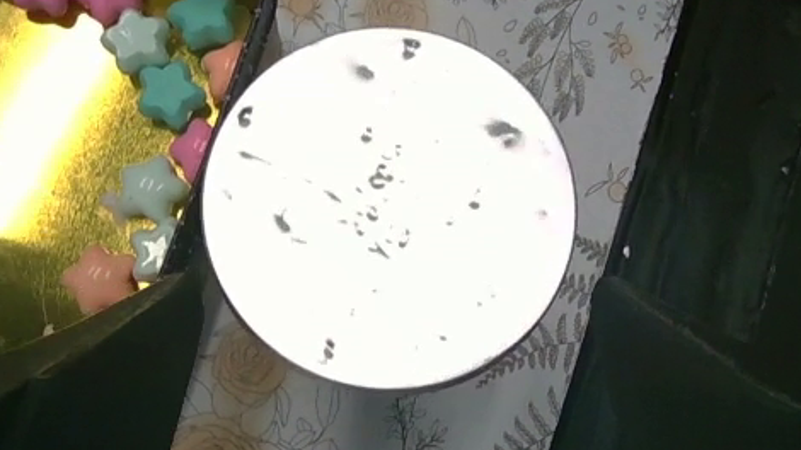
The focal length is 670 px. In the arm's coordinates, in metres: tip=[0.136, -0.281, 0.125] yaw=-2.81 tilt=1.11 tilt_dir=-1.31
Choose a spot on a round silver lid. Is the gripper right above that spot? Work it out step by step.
Round silver lid: at (391, 188)
Where the gripper would land: (396, 293)
Error right in the picture ≈ -0.001 m
Error up in the picture ≈ 0.025 m
Picture right, in the arm's axes = (cos(yaw), sin(yaw)) = (cos(-2.81), sin(-2.81)) = (-0.946, -0.326)
Picture up, in the arm's axes = (-sin(yaw), cos(yaw)) = (0.326, -0.946)
Move = error right × picture right + error up × picture up = -0.001 × (-0.946, -0.326) + 0.025 × (0.326, -0.946) = (0.009, -0.023) m
Target = tip + move = (0.136, -0.281) + (0.009, -0.023) = (0.145, -0.304) m
Distance to move = √(0.009² + (-0.023)²) = 0.025 m
Lined up (within 0.02 m)? 0.025 ≥ 0.02, so no
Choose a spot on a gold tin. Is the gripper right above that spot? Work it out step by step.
Gold tin: at (50, 96)
Where the gripper would land: (396, 293)
Error right in the picture ≈ -0.115 m
Error up in the picture ≈ 0.080 m
Picture right, in the arm's axes = (cos(yaw), sin(yaw)) = (cos(-2.81), sin(-2.81)) = (-0.946, -0.326)
Picture up, in the arm's axes = (-sin(yaw), cos(yaw)) = (0.326, -0.946)
Move = error right × picture right + error up × picture up = -0.115 × (-0.946, -0.326) + 0.080 × (0.326, -0.946) = (0.135, -0.038) m
Target = tip + move = (0.136, -0.281) + (0.135, -0.038) = (0.271, -0.319) m
Distance to move = √(0.135² + (-0.038)²) = 0.140 m
Lined up (within 0.02 m)? 0.140 ≥ 0.02, so no
